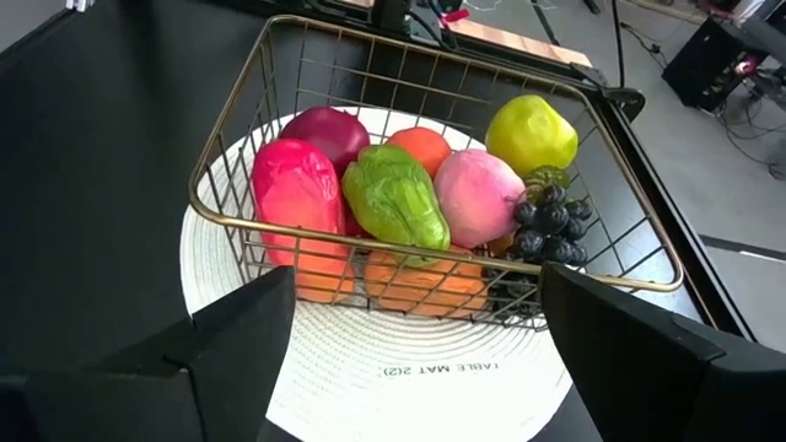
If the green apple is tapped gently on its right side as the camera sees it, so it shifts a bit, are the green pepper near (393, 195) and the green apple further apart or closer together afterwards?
Closer together.
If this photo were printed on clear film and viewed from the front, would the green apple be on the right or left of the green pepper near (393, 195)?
Right.
